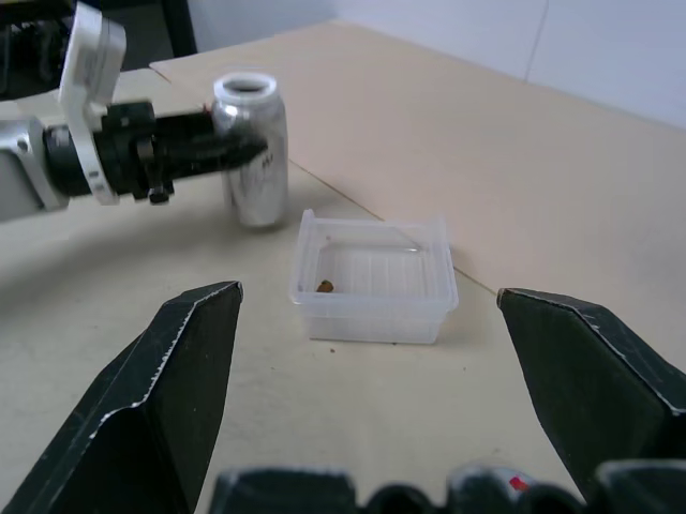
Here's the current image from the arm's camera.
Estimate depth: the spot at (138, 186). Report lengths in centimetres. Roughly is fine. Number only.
29
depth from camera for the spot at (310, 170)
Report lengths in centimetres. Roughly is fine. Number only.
43
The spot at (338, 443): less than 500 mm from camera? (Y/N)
Y.
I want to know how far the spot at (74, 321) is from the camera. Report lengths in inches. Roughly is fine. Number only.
11
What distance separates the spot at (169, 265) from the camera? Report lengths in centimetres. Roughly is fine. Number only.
32
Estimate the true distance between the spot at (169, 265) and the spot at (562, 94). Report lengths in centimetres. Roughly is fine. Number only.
61
